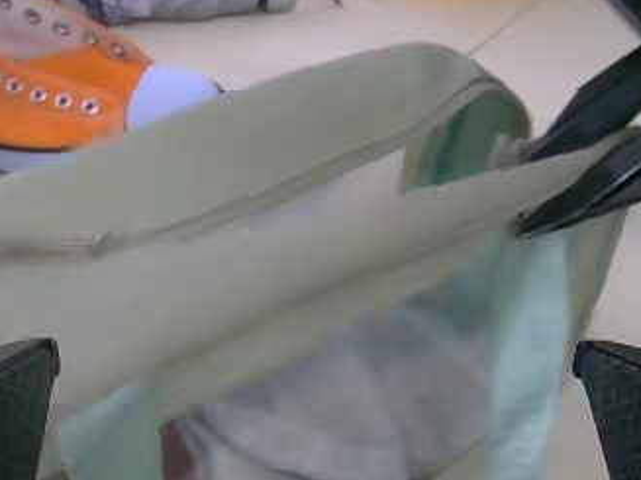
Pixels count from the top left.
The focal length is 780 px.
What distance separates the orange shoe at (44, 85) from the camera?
438 mm

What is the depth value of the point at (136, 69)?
450 mm

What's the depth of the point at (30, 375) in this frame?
90 mm

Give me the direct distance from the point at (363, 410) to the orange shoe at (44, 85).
274 mm

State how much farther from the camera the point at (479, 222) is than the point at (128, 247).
32 mm

